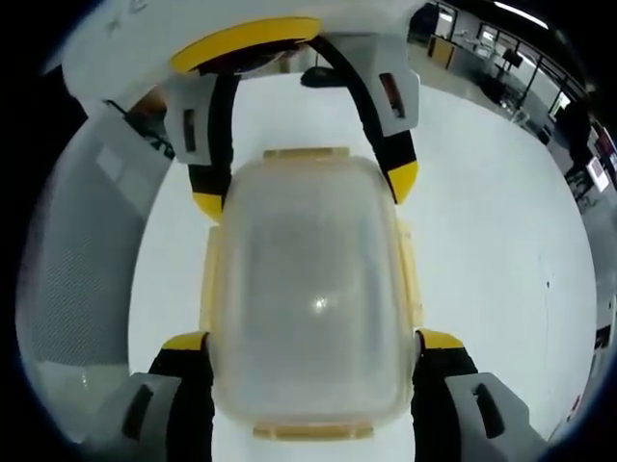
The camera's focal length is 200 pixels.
Guess how far the spot at <477, 271> is from the lens. -> Approx. 17.0 centimeters
I need to know which of the spot at <245, 124> and the spot at <448, 320> is farther from the camera. -> The spot at <245, 124>
Would you say the spot at <195, 258> sits under 36 centimeters away from the camera? Return a boolean. -> True
Find the difference in distance from the camera, the spot at <260, 151> versus the spot at <463, 320>. -> Approx. 8.9 centimeters
From where this photo was taken, how far away is the spot at <180, 241>? -> Approx. 19.1 centimeters
